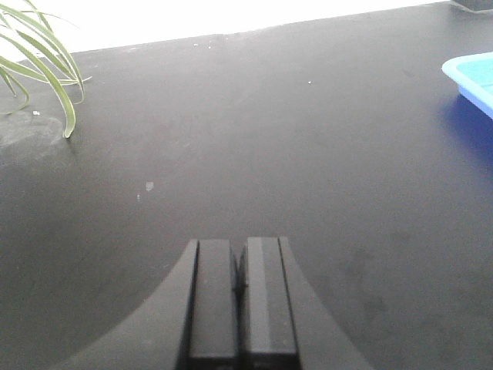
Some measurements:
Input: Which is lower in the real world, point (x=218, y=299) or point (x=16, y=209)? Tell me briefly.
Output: It's point (x=16, y=209).
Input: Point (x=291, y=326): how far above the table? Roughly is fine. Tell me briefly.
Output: It's 15 cm up.
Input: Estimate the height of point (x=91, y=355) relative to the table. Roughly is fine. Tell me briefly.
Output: It's 16 cm up.
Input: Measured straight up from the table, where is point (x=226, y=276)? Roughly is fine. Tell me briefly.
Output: It's 14 cm up.
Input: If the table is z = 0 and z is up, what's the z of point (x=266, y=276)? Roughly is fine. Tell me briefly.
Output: It's 14 cm up.
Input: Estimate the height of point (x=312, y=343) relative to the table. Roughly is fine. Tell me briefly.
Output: Its height is 15 cm.
